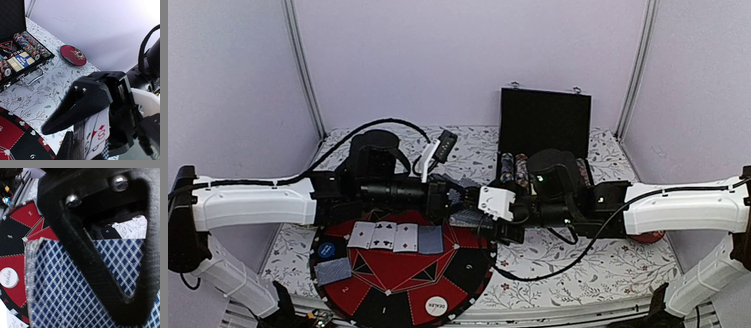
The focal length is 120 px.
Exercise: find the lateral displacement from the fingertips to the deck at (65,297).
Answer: Left 0.6 inches.
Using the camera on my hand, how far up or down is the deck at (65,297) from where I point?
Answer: Up 1.6 inches.
